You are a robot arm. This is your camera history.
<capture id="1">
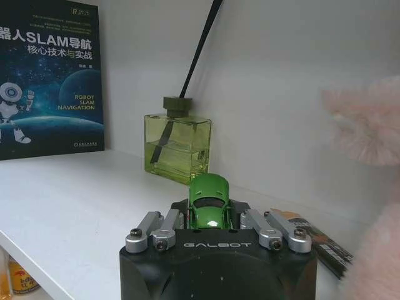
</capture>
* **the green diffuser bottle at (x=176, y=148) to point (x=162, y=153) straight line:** 3.2 cm
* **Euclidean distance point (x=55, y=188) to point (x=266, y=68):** 30.0 cm
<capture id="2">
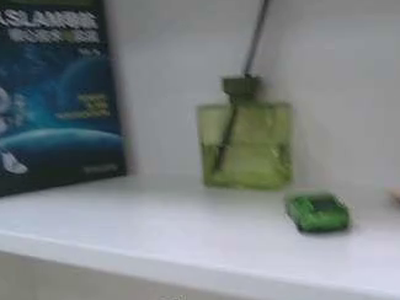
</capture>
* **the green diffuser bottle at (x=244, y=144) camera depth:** 50.3 cm
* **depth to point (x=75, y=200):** 52.7 cm
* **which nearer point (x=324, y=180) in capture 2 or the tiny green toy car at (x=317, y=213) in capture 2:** the tiny green toy car at (x=317, y=213) in capture 2
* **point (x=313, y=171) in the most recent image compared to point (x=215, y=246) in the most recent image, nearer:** point (x=215, y=246) in the most recent image
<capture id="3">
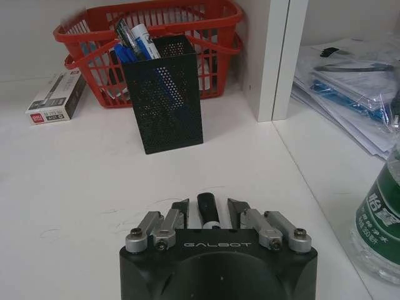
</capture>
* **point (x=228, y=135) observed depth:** 31.0 cm
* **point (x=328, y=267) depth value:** 18.2 cm
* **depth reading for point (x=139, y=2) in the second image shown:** 60.5 cm
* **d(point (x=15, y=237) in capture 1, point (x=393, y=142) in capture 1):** 29.6 cm
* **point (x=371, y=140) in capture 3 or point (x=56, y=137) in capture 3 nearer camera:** point (x=371, y=140) in capture 3
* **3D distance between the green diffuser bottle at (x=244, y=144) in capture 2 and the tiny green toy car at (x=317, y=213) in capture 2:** 17.8 cm
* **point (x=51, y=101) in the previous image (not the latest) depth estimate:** 59.5 cm
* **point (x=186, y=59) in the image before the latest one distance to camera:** 57.9 cm
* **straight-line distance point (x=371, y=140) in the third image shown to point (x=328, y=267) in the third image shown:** 16.0 cm
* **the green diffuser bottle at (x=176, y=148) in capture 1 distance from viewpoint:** 34.3 cm
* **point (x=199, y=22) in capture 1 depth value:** 33.1 cm
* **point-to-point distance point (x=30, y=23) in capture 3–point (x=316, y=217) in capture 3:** 54.4 cm
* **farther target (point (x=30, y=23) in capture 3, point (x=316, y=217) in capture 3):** point (x=30, y=23) in capture 3
